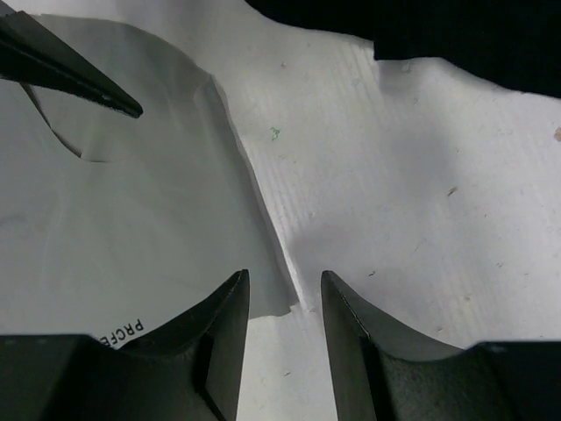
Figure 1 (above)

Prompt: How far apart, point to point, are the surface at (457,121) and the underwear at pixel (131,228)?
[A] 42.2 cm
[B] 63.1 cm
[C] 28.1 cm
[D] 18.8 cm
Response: D

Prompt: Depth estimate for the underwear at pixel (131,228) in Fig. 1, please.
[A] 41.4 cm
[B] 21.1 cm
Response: B

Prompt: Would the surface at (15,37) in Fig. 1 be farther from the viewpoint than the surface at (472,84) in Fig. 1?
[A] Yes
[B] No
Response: B

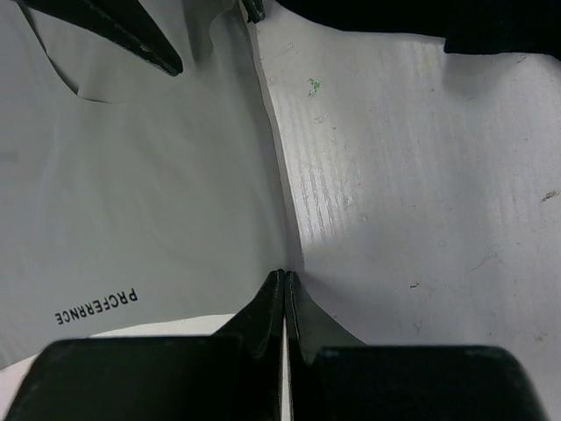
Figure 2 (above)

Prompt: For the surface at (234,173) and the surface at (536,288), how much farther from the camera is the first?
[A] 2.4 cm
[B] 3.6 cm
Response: B

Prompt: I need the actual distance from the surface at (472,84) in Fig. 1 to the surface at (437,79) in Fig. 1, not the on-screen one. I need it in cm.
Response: 1.4 cm.

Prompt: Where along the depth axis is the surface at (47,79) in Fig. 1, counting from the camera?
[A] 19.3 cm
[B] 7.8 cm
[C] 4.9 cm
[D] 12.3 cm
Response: D

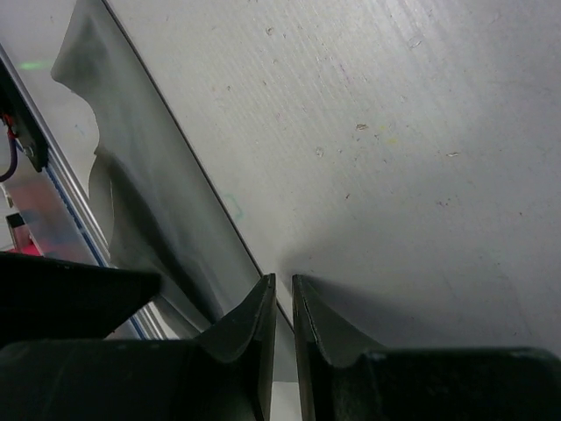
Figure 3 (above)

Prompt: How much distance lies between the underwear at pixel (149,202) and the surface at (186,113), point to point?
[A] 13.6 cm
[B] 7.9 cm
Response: B

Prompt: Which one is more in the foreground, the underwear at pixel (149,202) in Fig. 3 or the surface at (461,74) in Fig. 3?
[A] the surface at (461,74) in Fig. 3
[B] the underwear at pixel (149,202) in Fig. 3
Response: A

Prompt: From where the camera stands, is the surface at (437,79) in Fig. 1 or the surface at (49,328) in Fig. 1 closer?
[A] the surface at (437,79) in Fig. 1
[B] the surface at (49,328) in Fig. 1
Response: A

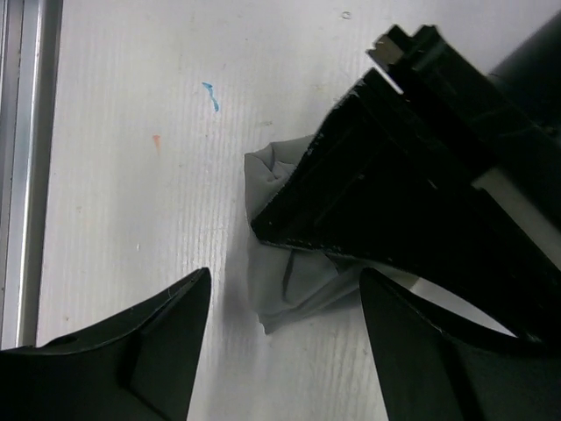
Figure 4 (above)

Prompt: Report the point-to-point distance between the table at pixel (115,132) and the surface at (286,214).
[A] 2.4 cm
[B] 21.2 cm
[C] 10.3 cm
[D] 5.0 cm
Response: C

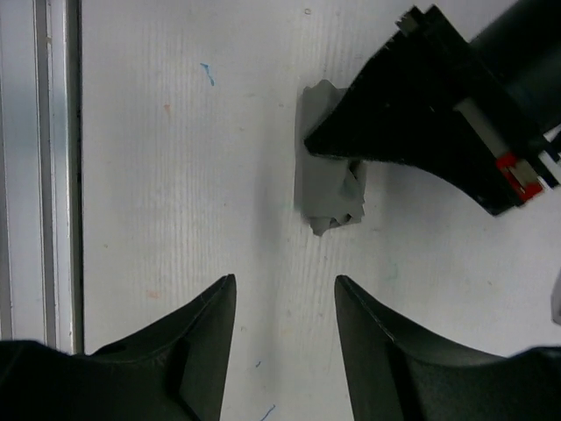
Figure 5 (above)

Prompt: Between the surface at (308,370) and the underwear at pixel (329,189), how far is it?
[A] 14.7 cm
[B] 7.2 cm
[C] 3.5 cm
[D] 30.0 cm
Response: A

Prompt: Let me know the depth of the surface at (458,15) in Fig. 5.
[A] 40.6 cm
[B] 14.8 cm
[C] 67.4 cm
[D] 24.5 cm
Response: D

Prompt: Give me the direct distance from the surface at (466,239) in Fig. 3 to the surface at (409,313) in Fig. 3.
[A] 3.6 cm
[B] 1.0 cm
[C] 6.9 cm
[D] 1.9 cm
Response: A

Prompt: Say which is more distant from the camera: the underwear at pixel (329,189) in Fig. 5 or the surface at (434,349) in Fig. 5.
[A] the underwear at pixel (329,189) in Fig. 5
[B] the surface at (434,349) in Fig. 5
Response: A

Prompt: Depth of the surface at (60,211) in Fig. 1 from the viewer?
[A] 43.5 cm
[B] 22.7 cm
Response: B

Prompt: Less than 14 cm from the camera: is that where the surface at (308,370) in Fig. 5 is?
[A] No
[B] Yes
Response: A

